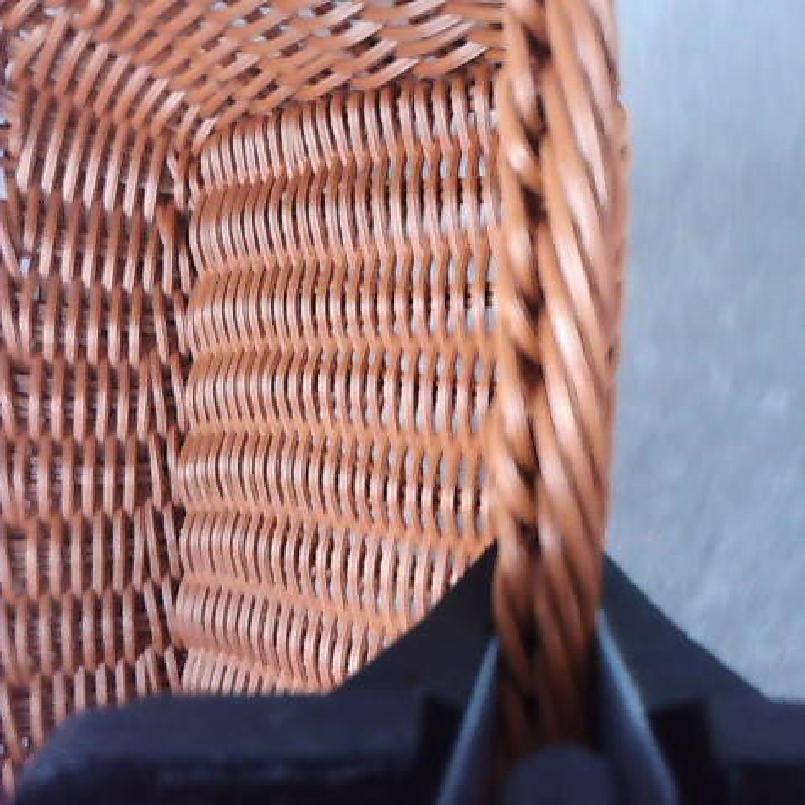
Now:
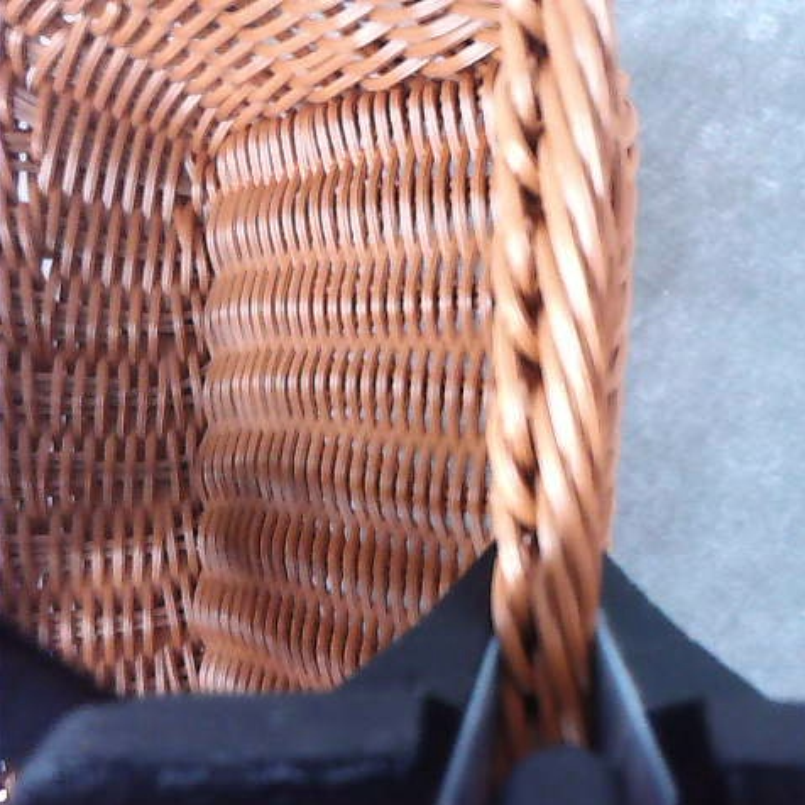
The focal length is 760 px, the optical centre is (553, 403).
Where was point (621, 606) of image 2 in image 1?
on the gripper
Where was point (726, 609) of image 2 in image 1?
hidden
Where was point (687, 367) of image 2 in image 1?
hidden
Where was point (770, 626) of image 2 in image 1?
hidden
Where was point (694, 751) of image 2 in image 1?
on the gripper
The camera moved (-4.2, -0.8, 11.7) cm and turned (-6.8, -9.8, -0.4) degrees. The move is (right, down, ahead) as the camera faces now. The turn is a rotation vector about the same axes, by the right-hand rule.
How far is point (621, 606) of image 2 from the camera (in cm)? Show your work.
Match in image 1: it moves with the camera, so can't triangulate
Estimated depth: about 10.2 cm
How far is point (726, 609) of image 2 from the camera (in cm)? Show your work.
Match in image 1: hidden, so can't triangulate
Estimated depth: about 23.9 cm
